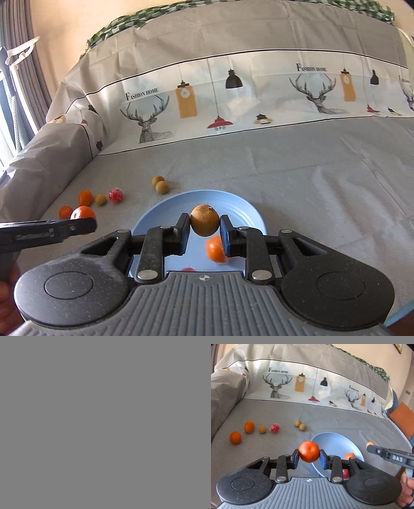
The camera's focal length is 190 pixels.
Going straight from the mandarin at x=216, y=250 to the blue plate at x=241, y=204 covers 9.3 centimeters.
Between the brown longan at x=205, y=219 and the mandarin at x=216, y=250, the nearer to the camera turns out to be the brown longan.
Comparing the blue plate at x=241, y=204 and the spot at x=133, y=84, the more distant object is the spot at x=133, y=84.
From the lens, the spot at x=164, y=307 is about 4.1 centimeters away.
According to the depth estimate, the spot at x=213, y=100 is 62.1 centimeters from the camera.
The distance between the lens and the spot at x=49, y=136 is 45.0 centimeters.
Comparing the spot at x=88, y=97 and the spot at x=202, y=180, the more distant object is the spot at x=88, y=97.
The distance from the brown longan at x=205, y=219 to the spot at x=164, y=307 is 9.1 centimeters.
